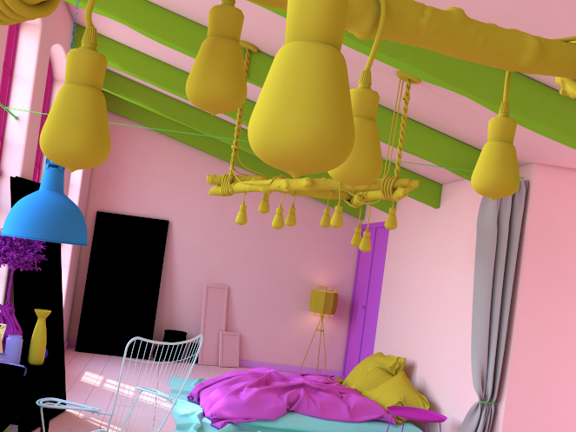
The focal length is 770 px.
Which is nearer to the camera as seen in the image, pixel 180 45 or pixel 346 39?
pixel 346 39

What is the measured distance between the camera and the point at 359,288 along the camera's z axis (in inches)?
492

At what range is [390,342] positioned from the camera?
10356mm

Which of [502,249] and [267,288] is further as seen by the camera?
[267,288]

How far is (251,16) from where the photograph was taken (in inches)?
242

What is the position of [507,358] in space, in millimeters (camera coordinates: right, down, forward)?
(1957, 1271, 6889)

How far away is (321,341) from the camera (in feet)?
41.6

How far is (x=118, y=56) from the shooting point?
28.7ft

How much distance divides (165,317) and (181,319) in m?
0.25

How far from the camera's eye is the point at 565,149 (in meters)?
6.27

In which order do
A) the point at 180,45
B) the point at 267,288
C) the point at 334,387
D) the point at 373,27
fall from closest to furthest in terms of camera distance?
the point at 373,27 < the point at 180,45 < the point at 334,387 < the point at 267,288

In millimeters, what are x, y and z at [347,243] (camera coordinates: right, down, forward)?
(979, 464, 12821)

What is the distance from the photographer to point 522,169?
23.5ft

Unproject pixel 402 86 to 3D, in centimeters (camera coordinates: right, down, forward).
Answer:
(90, -102, 616)

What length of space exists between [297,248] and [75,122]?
11.6 metres

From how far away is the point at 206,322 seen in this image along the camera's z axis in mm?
12196

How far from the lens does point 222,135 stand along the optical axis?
10709 millimetres

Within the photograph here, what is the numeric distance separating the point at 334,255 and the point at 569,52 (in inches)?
439

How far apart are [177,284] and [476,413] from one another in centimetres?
647

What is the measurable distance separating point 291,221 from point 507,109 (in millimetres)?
5283

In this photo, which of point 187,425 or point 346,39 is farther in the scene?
point 187,425

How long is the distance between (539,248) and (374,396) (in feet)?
9.10

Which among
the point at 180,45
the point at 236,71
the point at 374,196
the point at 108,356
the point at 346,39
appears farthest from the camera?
the point at 108,356
